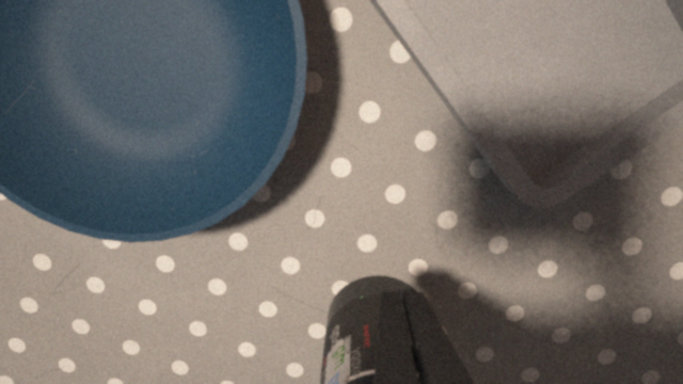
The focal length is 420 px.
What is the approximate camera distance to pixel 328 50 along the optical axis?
15.1cm

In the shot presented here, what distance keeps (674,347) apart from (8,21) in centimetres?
29.0

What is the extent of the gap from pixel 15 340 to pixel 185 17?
0.551ft

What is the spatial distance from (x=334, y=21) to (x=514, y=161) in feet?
0.26

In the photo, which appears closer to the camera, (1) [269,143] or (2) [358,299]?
(1) [269,143]

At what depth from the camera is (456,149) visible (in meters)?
0.16

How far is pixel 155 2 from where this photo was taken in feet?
0.47

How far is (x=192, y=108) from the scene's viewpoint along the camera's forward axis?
15.4 cm

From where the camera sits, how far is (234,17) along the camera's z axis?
14.3 centimetres

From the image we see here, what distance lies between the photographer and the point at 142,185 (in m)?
0.15

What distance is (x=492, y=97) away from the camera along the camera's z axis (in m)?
0.15

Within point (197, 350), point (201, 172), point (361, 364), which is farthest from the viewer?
point (197, 350)

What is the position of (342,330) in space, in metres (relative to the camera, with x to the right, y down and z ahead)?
(0.000, 0.050, 0.150)

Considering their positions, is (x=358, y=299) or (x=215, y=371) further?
(x=215, y=371)

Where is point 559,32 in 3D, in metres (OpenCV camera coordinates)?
(0.075, -0.055, 0.144)

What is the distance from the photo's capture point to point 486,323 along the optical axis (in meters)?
0.18

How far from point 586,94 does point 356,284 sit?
0.11 meters
